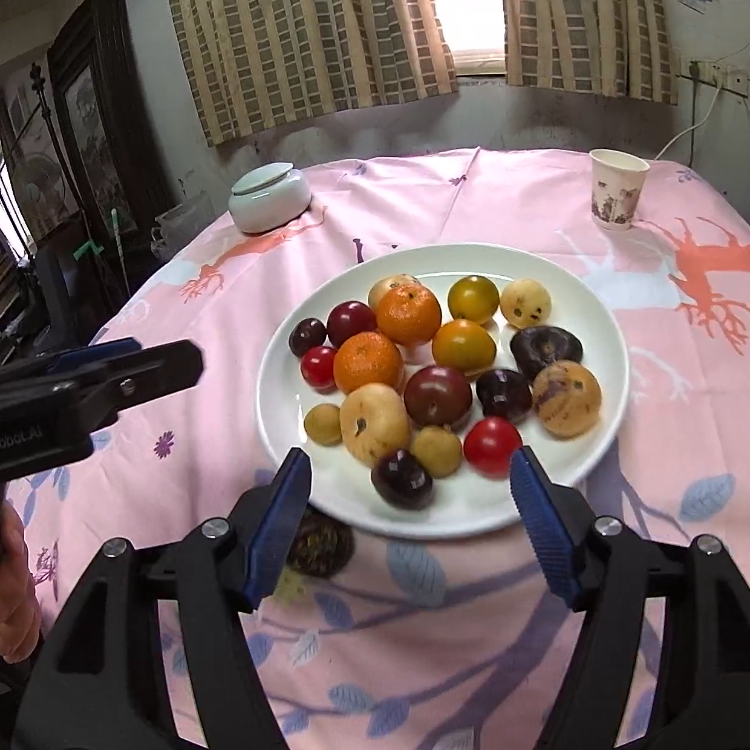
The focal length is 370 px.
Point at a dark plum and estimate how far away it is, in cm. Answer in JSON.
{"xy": [403, 479], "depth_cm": 18.1}
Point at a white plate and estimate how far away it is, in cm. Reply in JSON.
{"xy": [323, 473], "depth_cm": 21.5}
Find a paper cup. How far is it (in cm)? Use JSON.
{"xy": [617, 189], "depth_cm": 33.5}
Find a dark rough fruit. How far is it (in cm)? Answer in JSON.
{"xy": [321, 546], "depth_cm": 17.4}
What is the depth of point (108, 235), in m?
1.285
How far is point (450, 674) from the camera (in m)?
0.133
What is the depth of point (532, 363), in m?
0.231
